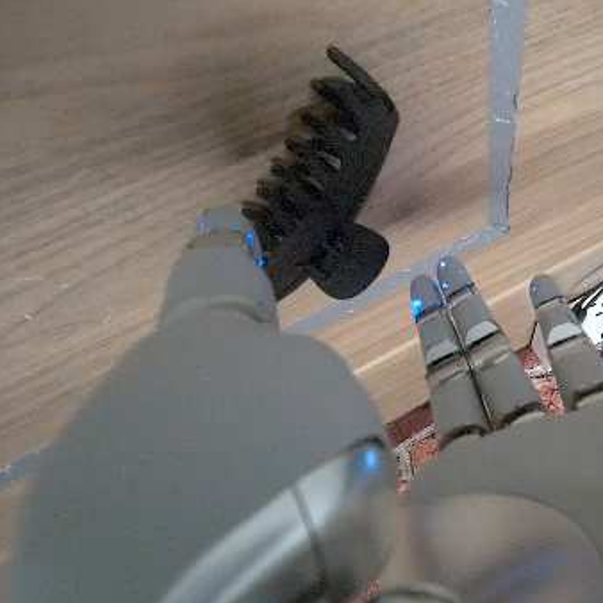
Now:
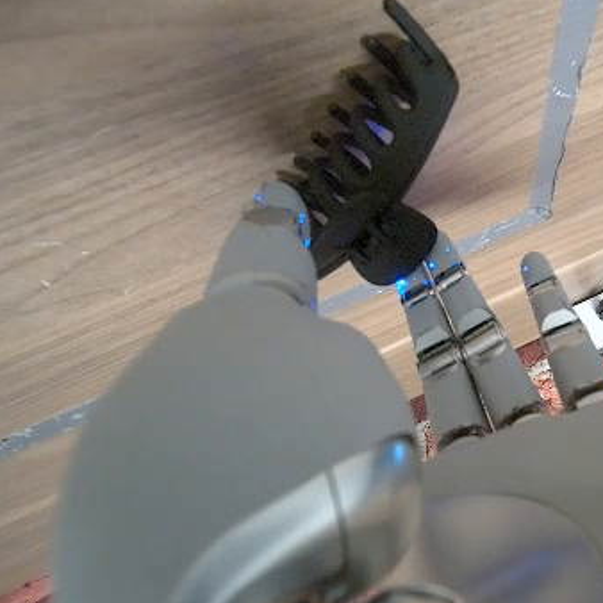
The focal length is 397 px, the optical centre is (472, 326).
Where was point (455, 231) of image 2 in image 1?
[419, 249]
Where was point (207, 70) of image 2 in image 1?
[174, 116]
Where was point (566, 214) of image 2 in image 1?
[524, 229]
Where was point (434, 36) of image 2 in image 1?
[376, 77]
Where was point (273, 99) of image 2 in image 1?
[235, 137]
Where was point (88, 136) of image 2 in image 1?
[67, 179]
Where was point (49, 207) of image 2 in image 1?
[31, 245]
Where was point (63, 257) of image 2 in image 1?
[44, 291]
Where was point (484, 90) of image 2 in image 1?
[428, 120]
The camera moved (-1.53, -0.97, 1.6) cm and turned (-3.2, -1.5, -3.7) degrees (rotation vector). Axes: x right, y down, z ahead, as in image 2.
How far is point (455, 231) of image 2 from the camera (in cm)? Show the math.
Match in image 1: (419, 249)
Lens distortion: small, but non-square pixels can throw off triangulation
Depth ≈ 25.0 cm
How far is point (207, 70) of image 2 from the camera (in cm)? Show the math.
Match in image 1: (174, 116)
Lens distortion: small, but non-square pixels can throw off triangulation
Depth ≈ 12.4 cm
